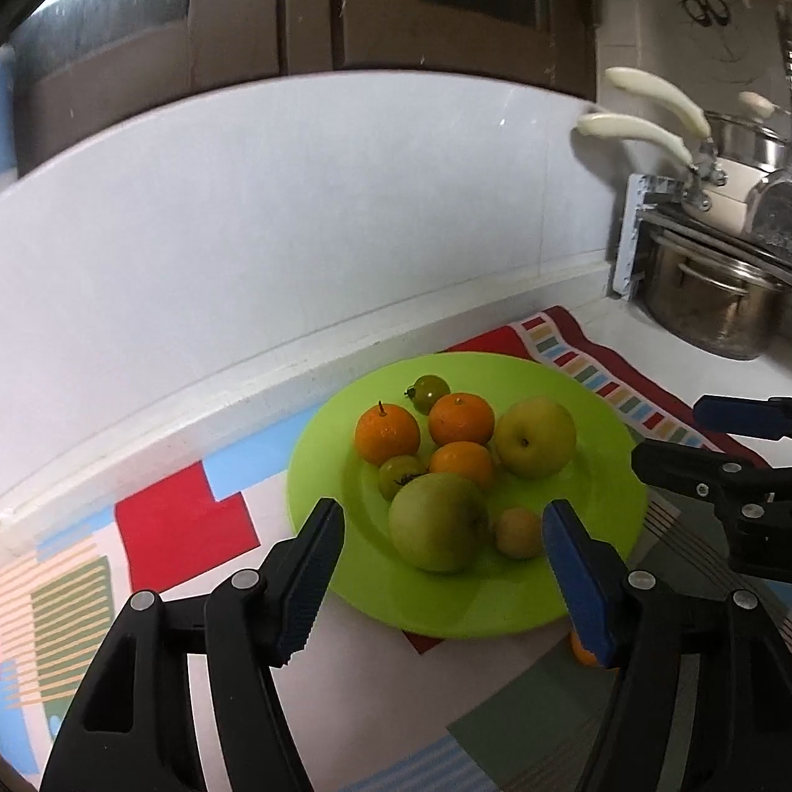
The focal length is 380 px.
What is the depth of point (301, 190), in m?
0.20
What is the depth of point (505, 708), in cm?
13.3
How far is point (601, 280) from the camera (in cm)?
42.8
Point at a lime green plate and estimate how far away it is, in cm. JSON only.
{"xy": [602, 477], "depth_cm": 21.9}
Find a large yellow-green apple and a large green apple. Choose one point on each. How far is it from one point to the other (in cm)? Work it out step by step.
Large yellow-green apple: at (534, 438), depth ≈ 20.8 cm
Large green apple: at (435, 523), depth ≈ 16.1 cm
Difference in the image plane ≈ 6.4 cm
Depth difference = 20.8 - 16.1 = 4.7 cm
Straight-line distance = √(difference in the image plane² + depth difference²) = √(6.4² + 4.7²) = 7.9 cm
